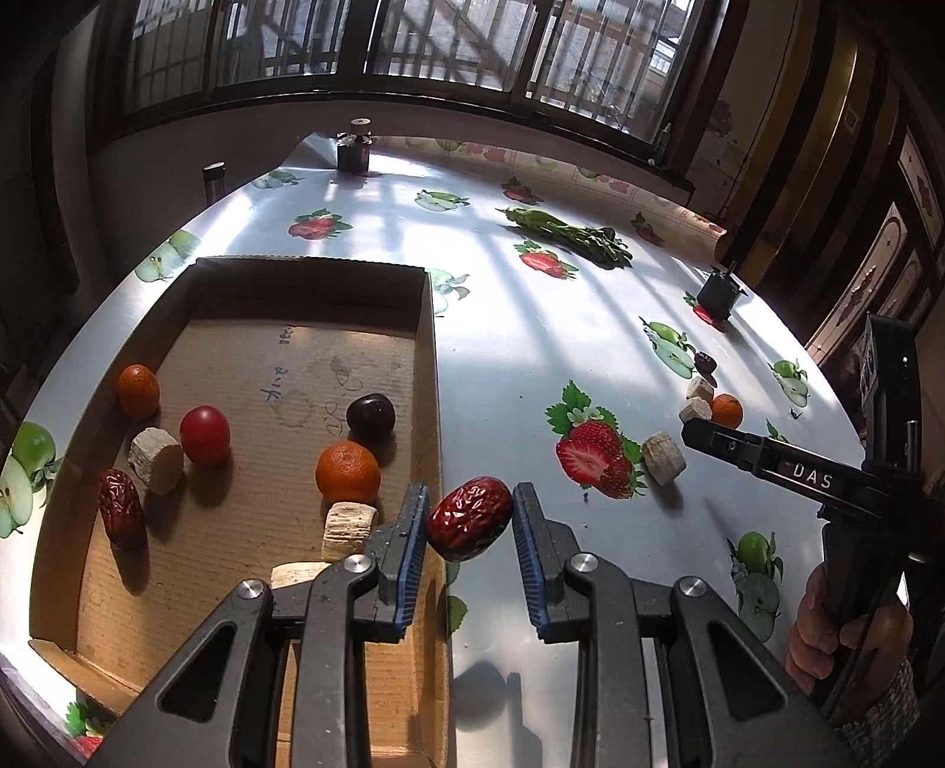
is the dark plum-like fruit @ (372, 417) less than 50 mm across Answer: Yes
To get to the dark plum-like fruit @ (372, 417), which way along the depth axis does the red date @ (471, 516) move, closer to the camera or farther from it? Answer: Farther
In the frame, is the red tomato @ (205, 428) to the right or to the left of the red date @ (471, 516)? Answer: Left
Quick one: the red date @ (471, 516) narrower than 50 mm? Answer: Yes
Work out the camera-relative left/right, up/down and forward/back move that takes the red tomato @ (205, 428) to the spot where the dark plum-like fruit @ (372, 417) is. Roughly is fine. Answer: Right 81 mm, up 5 mm, forward 39 mm
